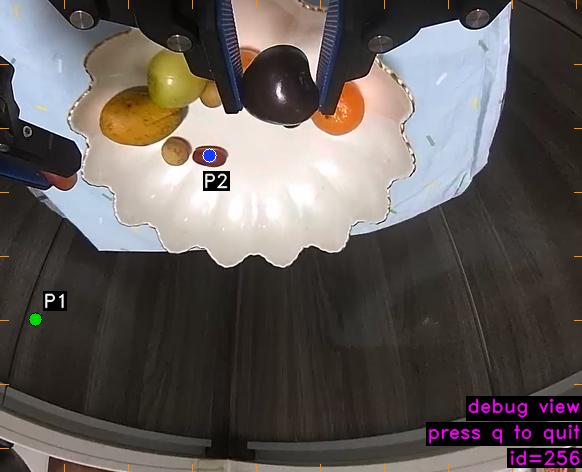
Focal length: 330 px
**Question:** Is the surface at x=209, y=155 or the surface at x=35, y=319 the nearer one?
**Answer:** surface at x=209, y=155

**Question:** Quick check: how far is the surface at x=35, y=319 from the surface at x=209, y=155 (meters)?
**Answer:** 0.347

